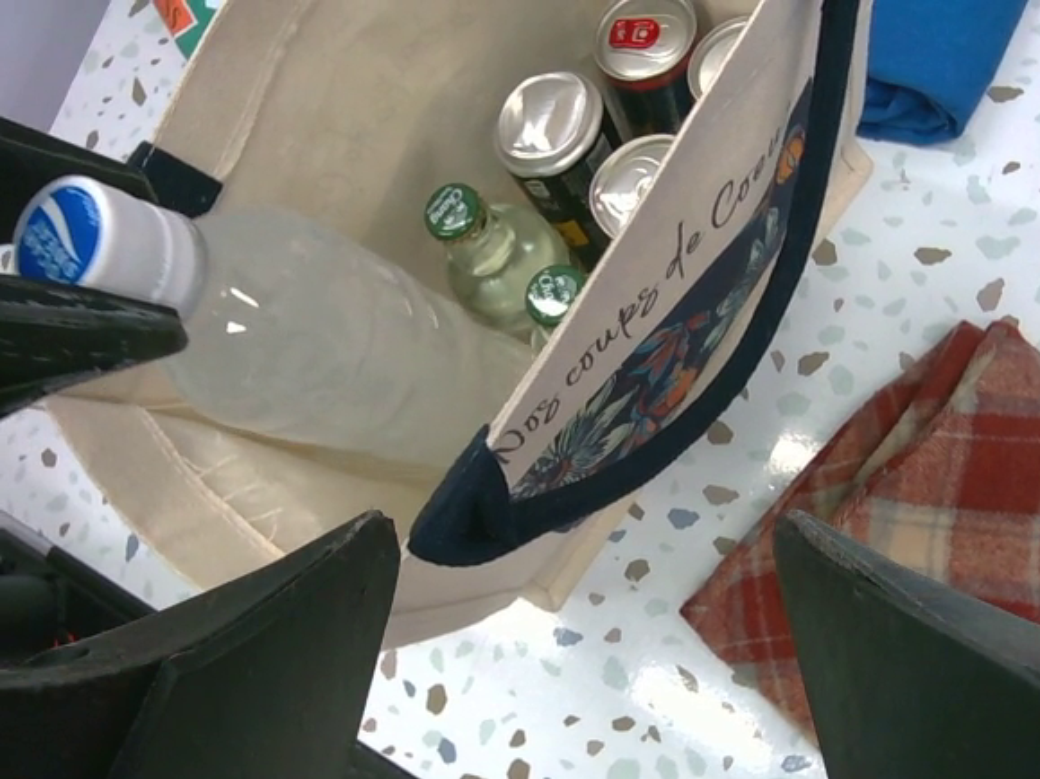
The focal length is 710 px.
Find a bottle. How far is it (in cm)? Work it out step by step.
Position in the image: (317, 345)
Opposite edges: (205, 415), (313, 223)
Apparent size = sqrt((313 - 205)^2 + (415 - 223)^2) = 220 px
Actual size ≈ 6.0 cm
Depth = focal length * actual size / apparent size = 710 * 6.0 / 220 = 19.4 cm
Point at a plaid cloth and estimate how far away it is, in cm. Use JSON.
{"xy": [983, 471], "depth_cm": 34.5}
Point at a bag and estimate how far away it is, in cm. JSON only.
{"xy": [329, 108], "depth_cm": 29.8}
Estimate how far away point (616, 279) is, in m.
0.214
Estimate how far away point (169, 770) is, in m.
0.070
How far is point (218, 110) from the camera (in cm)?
25.8
